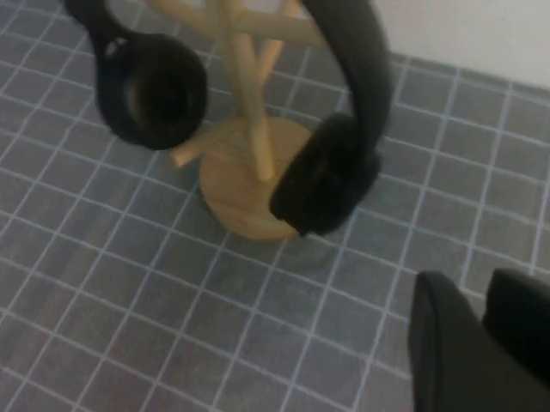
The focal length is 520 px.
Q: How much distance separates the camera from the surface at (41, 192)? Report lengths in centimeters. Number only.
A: 55.5
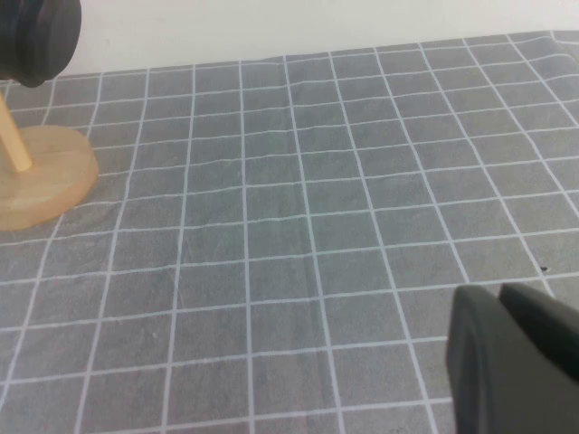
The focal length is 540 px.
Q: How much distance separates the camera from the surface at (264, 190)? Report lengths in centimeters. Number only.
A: 48.5
